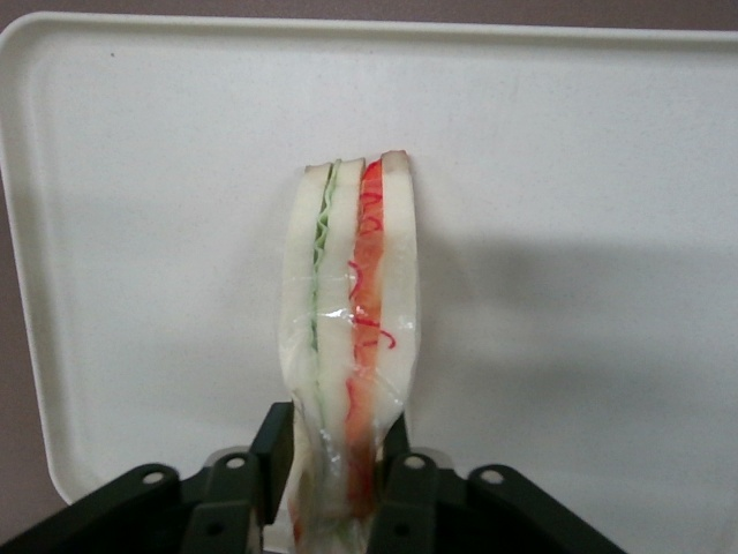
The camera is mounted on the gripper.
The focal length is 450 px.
1. How far is it, along the gripper's heading, from the fingertips to the cream tray at <578, 174>? Report lengths in centimetres. Number only.
4
2. Guess how far the sandwich at <352, 299> is from the lens. Report lengths in centimetres. Number only.
15
3. Find the gripper displacement, left-right and up-down in the camera view, that aligns it with the cream tray at <578, 174>. Report lengths in centimetres. Number only. Count left and up as positive.
[-10, 9]
4. How do I reposition the tool tip sideways and up or down so it's aimed at the sandwich at <352, 299>? Report lengths in centimetres. Number only. Use signs: + is left and up.
[-1, 5]
